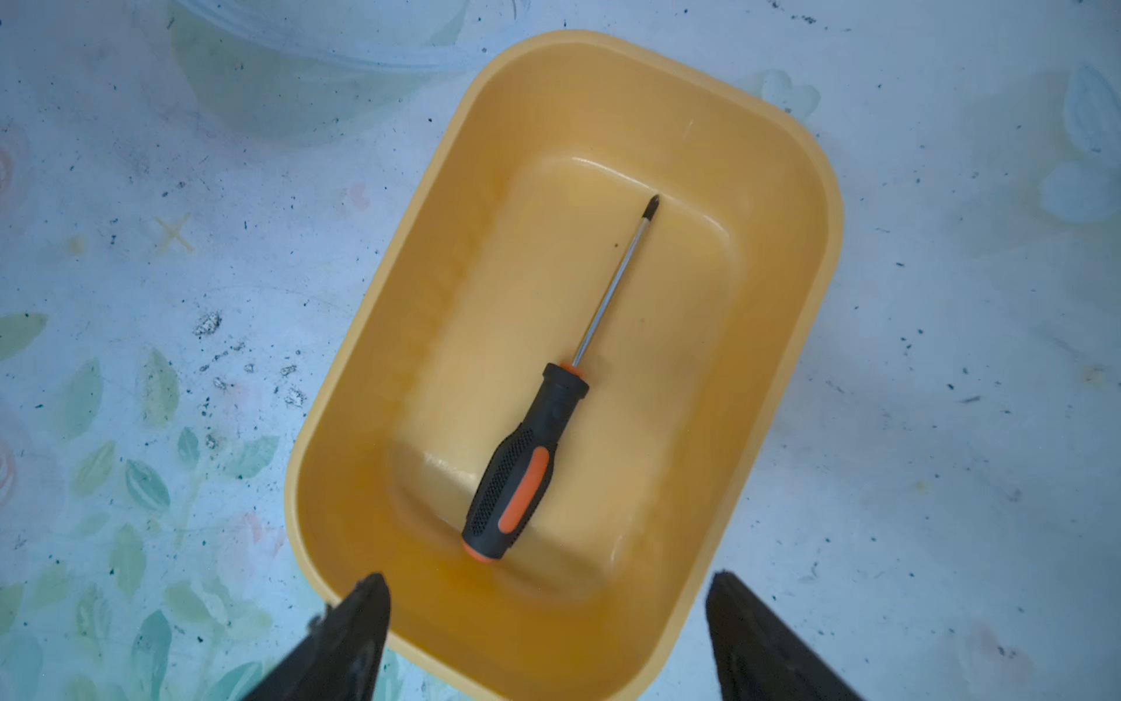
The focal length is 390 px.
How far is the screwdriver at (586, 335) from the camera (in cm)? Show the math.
Actual span ~ 19.5 cm
Opposite edges: (476, 558), (657, 195)
Span in pixels = sqrt((657 - 476)**2 + (558 - 195)**2) = 406 px
Distance = focal length * actual span / span in pixels = 390 * 19.5 / 406 = 18.7 cm
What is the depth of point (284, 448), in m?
0.226
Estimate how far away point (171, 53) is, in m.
0.251
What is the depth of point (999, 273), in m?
0.209
